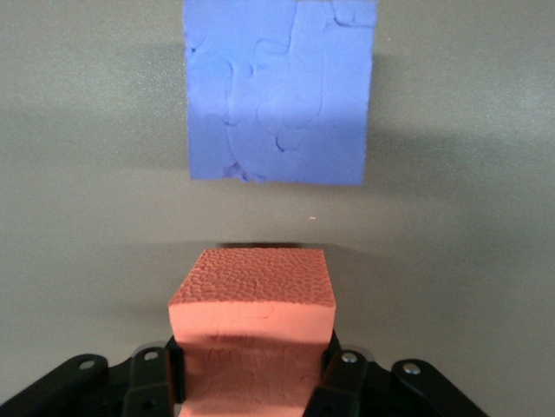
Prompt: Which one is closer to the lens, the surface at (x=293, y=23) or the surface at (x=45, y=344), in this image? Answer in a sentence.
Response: The surface at (x=293, y=23) is closer.

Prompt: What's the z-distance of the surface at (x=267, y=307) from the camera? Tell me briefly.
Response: 11.6 centimetres or so.

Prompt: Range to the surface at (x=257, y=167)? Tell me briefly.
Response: Roughly 11.7 centimetres from the viewpoint.

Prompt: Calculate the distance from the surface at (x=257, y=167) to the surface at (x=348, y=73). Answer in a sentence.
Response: That's roughly 4.3 centimetres.

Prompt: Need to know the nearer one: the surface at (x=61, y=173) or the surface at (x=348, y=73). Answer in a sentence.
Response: That would be the surface at (x=348, y=73).

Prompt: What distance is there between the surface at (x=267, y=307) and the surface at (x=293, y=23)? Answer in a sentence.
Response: They're about 9.4 centimetres apart.

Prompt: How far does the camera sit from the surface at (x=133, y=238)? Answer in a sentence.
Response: The surface at (x=133, y=238) sits about 18.7 centimetres away.

